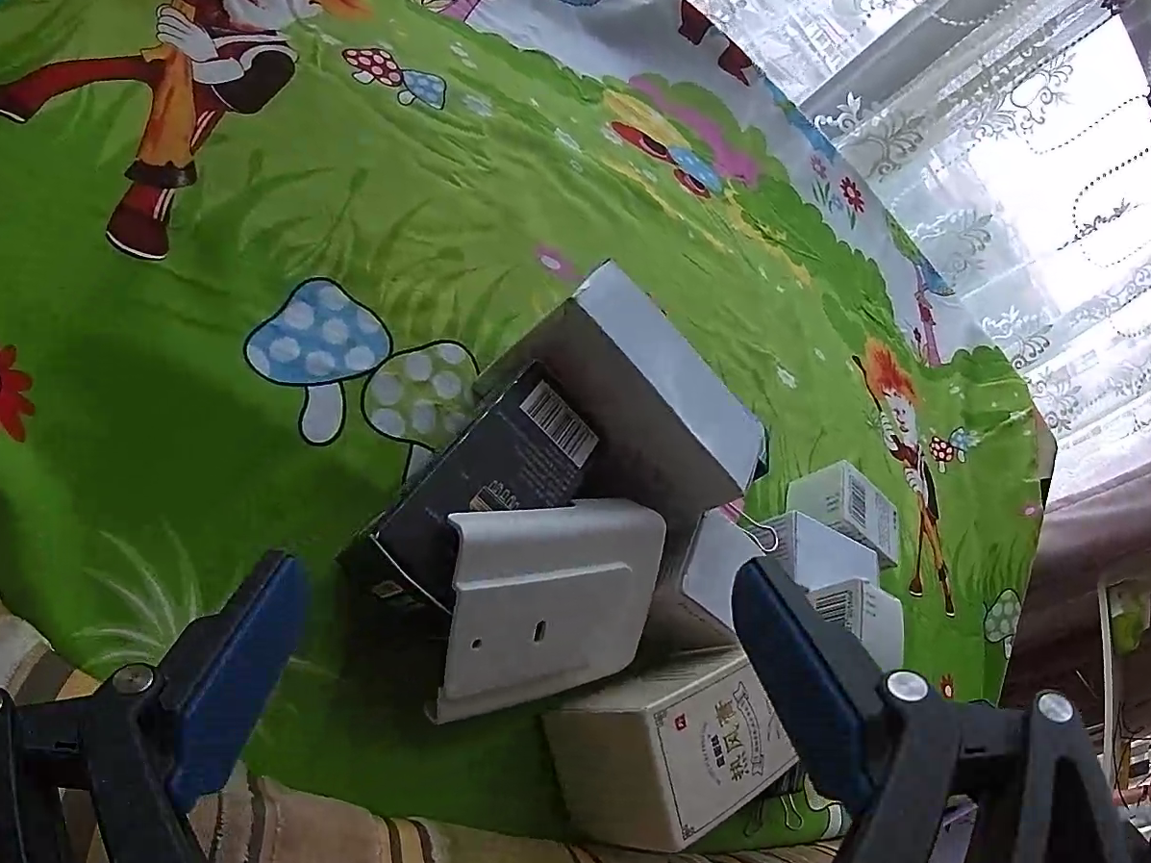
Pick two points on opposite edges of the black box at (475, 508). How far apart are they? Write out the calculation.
Real size ≈ 8.4 cm
Edges: (384, 604), (571, 408)
Size in pixels = √((571 − 384)² + (604 − 408)²) = 271 px
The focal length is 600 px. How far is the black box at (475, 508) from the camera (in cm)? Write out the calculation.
Distance = focal length × real size / size in pixels = 600 × 8.4 / 271 = 18.6 cm
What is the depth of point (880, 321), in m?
0.52
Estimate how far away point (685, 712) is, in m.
0.15
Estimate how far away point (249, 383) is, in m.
0.18
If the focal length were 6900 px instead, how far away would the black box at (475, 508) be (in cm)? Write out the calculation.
Distance = focal length × real size / size in pixels = 6900 × 8.4 / 271 = 213.9 cm
